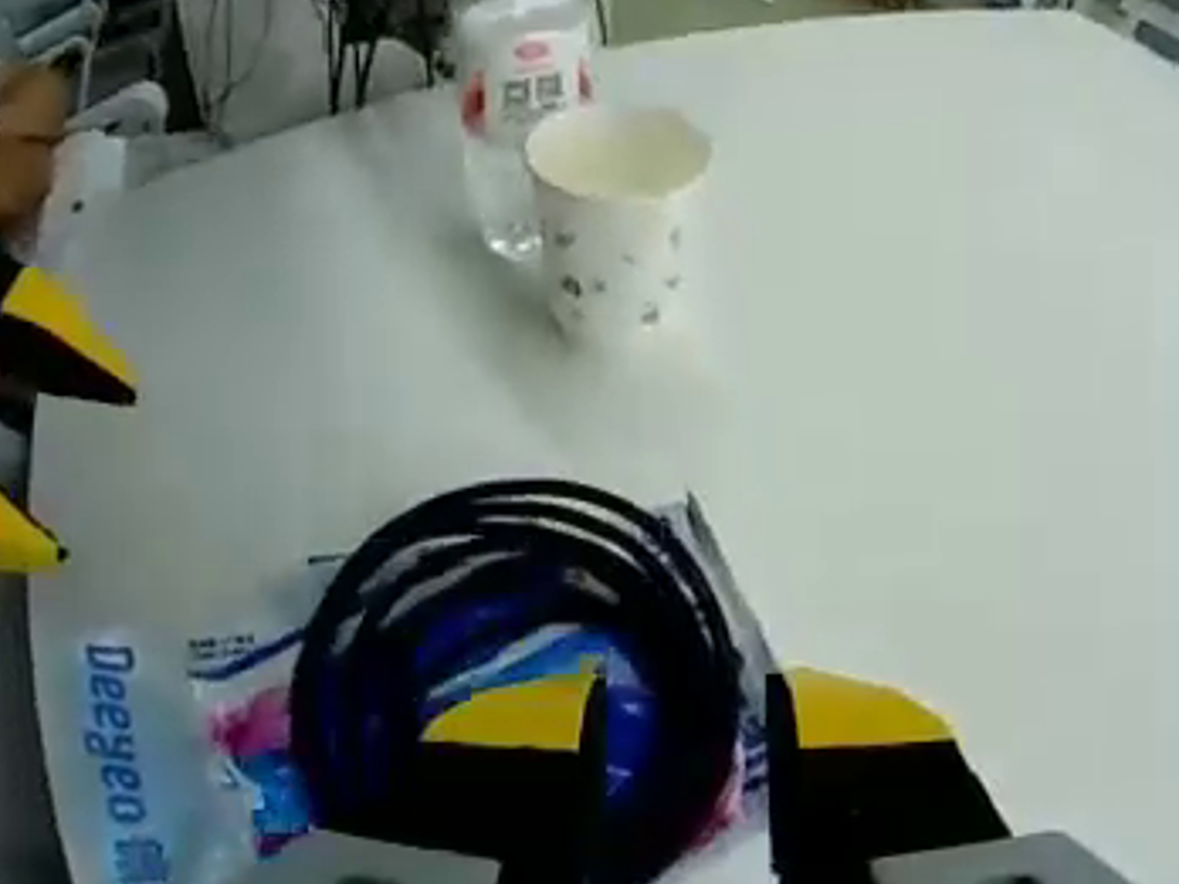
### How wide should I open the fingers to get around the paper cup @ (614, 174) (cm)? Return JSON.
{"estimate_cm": 5.0}

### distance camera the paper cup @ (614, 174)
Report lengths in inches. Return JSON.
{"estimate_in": 9.8}

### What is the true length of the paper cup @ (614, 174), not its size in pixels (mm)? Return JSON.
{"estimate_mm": 92}

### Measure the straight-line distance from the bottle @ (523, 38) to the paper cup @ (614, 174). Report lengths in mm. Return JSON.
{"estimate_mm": 67}

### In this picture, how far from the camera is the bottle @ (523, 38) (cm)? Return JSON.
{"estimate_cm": 25.0}

